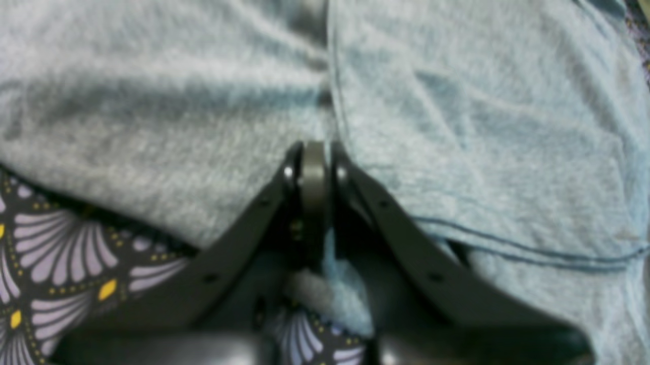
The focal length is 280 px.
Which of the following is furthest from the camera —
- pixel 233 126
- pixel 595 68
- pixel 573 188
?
pixel 595 68

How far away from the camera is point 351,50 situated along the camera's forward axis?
0.145 metres

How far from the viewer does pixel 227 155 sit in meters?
0.112

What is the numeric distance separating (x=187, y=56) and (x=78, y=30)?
39 millimetres

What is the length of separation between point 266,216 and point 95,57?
0.306 feet

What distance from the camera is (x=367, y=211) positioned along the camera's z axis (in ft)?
0.267

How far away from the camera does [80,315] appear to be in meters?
0.083

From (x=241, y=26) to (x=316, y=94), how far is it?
4.6 cm

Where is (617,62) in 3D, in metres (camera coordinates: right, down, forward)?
(0.240, -0.100, 0.225)

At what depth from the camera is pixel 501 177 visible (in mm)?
150

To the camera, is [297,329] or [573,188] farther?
[573,188]

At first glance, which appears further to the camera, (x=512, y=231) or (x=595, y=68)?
(x=595, y=68)

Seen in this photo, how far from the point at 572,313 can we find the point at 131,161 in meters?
0.212

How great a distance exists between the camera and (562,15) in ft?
0.722

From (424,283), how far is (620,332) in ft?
0.583

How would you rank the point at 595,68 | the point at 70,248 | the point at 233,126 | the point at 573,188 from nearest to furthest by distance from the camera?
1. the point at 70,248
2. the point at 233,126
3. the point at 573,188
4. the point at 595,68

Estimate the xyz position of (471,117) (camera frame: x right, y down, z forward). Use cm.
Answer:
(8.2, -3.7, 15.7)

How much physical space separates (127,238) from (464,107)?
6.72 inches

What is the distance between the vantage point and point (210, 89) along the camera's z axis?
113mm

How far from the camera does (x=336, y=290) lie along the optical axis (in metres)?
0.099

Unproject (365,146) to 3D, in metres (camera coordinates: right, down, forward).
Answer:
(0.018, -0.017, 0.131)

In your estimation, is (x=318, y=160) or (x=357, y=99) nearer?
(x=318, y=160)

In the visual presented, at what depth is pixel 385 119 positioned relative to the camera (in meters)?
0.139
